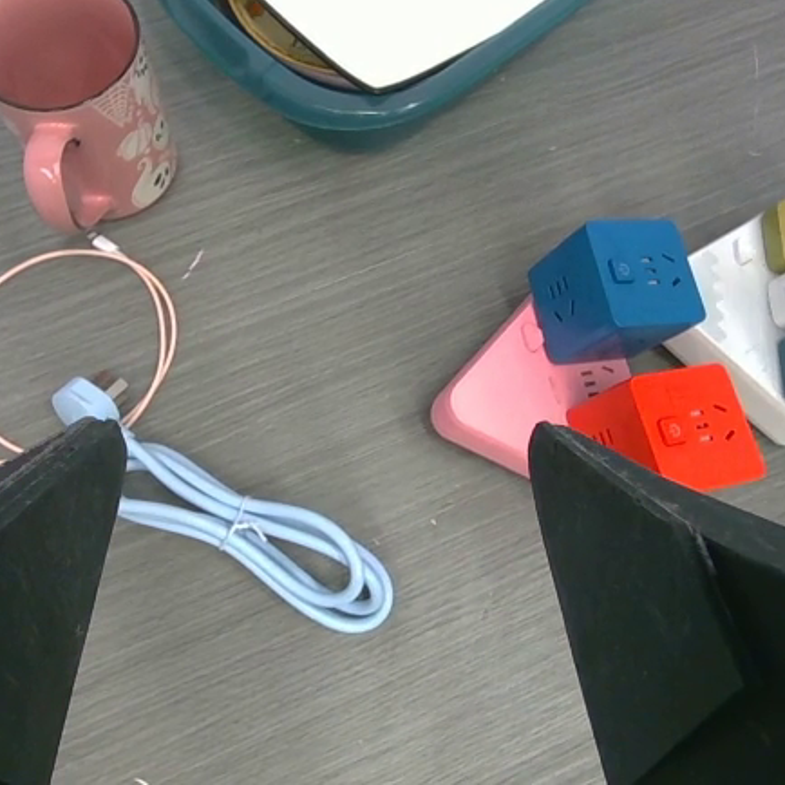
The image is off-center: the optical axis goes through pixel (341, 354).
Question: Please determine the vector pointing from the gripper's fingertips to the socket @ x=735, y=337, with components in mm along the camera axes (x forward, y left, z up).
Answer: (251, -227, 28)

